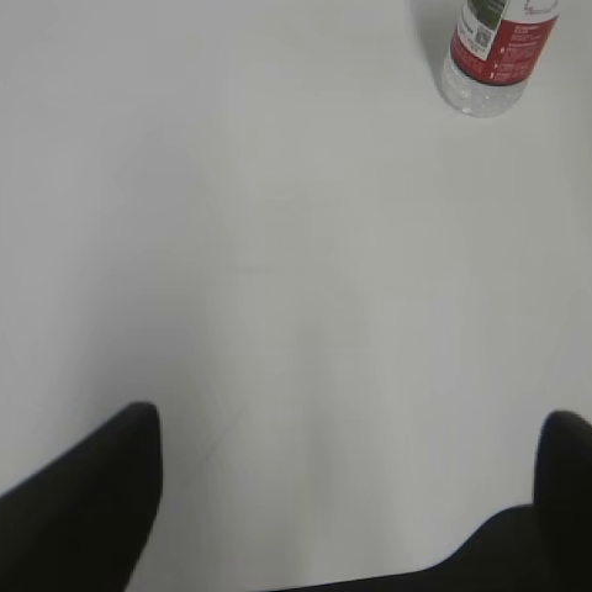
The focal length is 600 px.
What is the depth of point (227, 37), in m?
0.454
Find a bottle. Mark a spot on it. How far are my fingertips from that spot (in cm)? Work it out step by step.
Where the fingertips would meet: pixel (358, 453), depth: about 12.0 cm
Bottle: pixel (501, 36), depth: about 36.1 cm
Forward = object depth - fingertip depth = 36.1 - 12.0 = 24.1 cm
Right of the fingertips: about 9.0 cm
Down from the fingertips: about -17.6 cm
Straight-line distance = sqrt(forward^2 + right^2 + down^2) = sqrt(24.1^2 + 9.0^2 + (-17.6)^2) = 31.2 cm
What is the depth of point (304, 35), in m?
0.464
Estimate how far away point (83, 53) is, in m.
0.429
